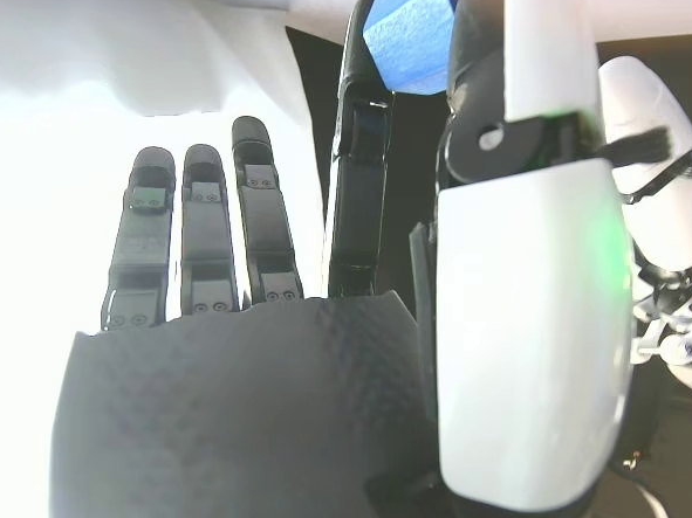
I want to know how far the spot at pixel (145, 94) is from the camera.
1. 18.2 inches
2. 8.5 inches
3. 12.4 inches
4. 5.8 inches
3
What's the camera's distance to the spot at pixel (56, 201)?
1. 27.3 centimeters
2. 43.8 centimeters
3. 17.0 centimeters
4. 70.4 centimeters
1
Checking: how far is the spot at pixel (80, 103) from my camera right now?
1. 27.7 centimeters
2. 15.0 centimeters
1
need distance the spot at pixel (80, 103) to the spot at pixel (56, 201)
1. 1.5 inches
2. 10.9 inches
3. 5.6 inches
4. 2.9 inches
4
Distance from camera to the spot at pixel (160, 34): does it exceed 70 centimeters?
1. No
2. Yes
1
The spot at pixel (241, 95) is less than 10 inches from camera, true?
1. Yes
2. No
2
